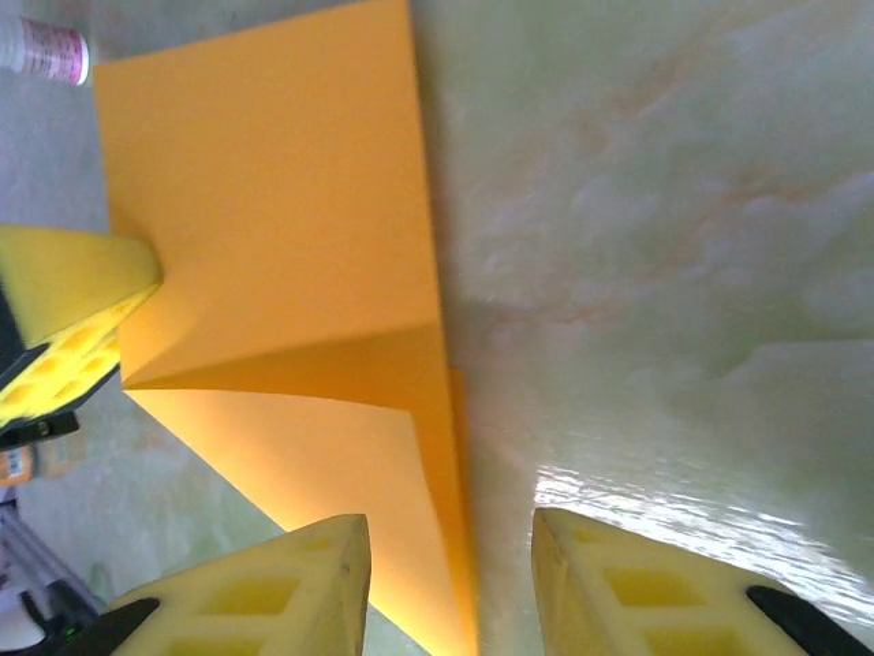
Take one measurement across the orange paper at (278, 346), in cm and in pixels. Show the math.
Physical size ≈ 9.7 cm
Endpoints: (124, 367), (440, 324)
Size in the image = √((440 - 124)² + (367 - 324)²) = 319 px
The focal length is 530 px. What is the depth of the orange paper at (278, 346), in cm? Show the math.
Depth = focal length · physical size / size in the image = 530 · 9.7 / 319 = 16.1 cm
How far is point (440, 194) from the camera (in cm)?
15.1
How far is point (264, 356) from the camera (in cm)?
15.2
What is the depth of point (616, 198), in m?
0.120
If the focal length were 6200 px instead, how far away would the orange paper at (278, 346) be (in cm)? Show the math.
Depth = focal length · physical size / size in the image = 6200 · 9.7 / 319 = 188.5 cm
